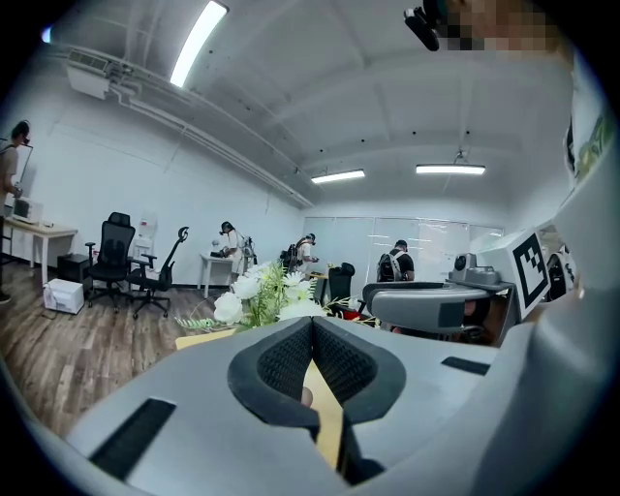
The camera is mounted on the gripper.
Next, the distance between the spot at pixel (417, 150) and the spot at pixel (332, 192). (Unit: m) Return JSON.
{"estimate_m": 2.96}

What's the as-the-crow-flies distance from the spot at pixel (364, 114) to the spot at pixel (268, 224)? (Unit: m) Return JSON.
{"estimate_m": 3.91}

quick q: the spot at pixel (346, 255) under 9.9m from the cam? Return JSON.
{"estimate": true}

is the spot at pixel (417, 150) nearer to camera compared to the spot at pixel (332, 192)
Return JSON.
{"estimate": true}

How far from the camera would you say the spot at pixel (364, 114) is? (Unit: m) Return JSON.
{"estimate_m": 2.47}

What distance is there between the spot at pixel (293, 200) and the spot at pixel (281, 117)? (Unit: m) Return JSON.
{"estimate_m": 2.85}

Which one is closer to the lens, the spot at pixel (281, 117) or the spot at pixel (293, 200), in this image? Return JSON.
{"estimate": "spot at pixel (281, 117)"}

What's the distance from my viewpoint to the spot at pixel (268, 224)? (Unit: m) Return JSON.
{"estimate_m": 4.49}

